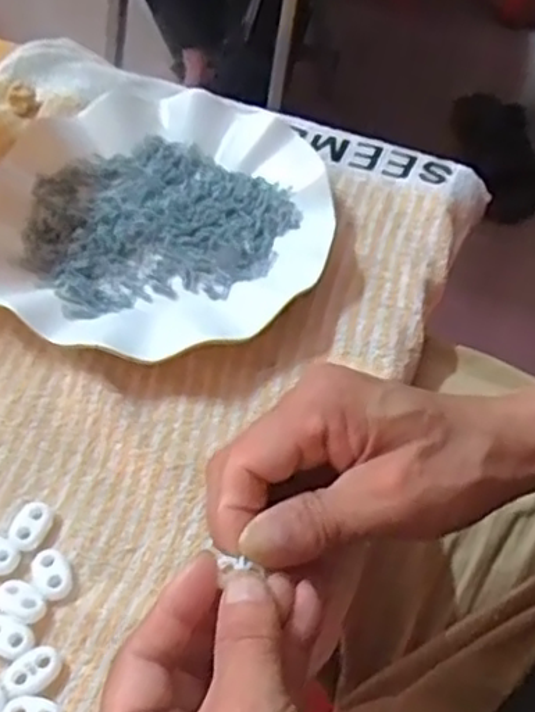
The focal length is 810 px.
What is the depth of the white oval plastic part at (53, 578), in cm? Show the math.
Edges: (51, 548), (51, 601)
Real size ≈ 2.2 cm
Size in the image = 601 - 548 = 53 px
Depth = focal length × real size / size in the image = 810 × 2.2 / 53 = 33.6 cm
